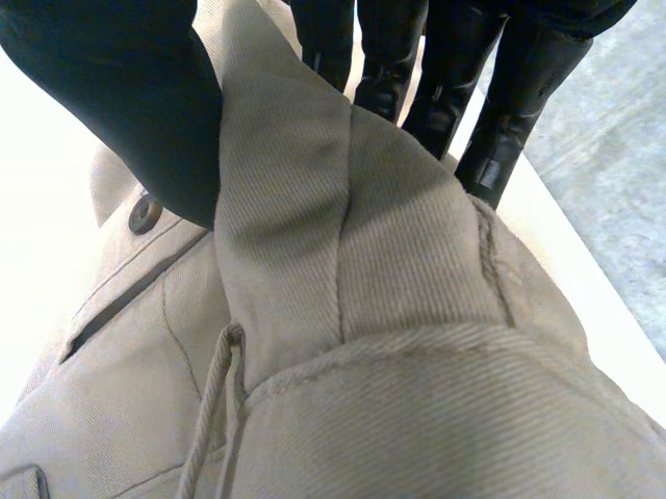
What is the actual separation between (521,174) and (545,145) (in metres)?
0.07

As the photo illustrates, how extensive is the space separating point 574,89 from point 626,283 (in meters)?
0.30

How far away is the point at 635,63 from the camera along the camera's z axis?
556 millimetres

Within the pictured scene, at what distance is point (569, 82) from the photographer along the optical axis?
0.62 m

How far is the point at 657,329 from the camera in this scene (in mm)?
564

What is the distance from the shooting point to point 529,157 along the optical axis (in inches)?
26.87

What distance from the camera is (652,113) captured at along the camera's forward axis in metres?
0.55

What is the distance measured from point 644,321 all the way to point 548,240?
18.3 cm

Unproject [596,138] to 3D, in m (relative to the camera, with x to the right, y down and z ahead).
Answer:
(0.395, -0.159, 0.601)

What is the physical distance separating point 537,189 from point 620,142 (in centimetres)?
12.3

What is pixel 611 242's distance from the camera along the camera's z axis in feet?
1.96

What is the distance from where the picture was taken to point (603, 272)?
607 mm

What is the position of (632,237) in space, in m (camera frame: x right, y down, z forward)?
(0.430, -0.012, 0.577)

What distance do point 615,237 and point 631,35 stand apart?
0.28 metres

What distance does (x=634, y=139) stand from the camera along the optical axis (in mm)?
565

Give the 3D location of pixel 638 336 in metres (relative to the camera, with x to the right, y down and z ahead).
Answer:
(0.426, 0.125, 0.560)

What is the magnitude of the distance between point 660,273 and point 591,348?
0.18m

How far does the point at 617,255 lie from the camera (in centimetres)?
59.4
